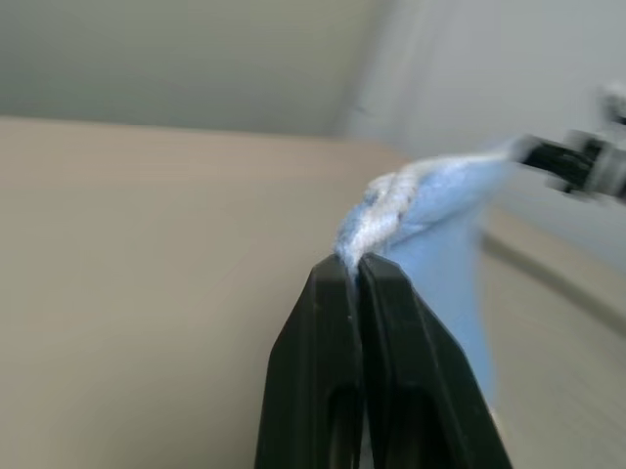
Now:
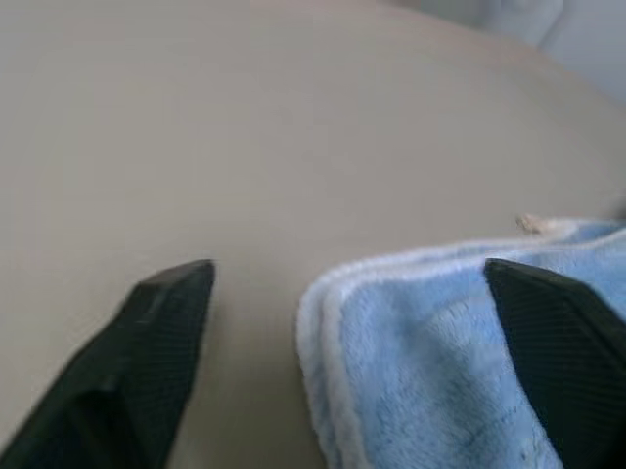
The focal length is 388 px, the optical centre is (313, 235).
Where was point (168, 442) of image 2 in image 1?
on the gripper
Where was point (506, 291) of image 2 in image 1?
on the gripper
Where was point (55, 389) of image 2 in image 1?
on the gripper
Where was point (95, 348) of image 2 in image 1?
on the gripper
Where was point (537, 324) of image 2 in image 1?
on the gripper
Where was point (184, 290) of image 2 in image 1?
on the gripper
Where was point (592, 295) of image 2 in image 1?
on the gripper
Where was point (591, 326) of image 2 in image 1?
on the gripper
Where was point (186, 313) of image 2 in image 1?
on the gripper
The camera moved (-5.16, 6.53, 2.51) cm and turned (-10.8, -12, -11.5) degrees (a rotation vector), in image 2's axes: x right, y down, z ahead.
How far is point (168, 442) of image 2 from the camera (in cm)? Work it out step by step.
Match in image 1: it moves with the camera, so can't triangulate
Depth by eye ≈ 7.0 cm
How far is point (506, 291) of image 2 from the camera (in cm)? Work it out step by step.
Match in image 1: it moves with the camera, so can't triangulate
Depth by eye ≈ 9.4 cm
